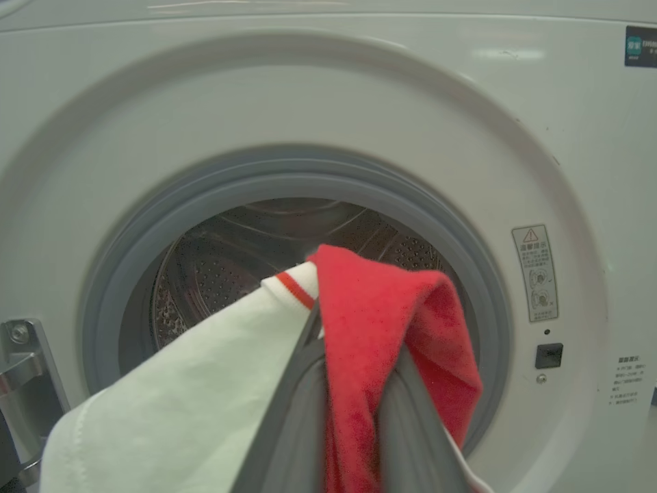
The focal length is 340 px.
The estimated depth of point (337, 185) from the camera is 23cm.
The distance from the camera to point (627, 86) is 20cm.
Seen from the camera, point (388, 90) lies at a depth of 21cm.
The depth at point (355, 100) is 21cm.
Point (509, 45) appears at a camera distance of 20cm.
Relative to the camera, point (302, 100) sits at a depth of 21cm.
In camera coordinates, point (123, 190) has a depth of 23cm.
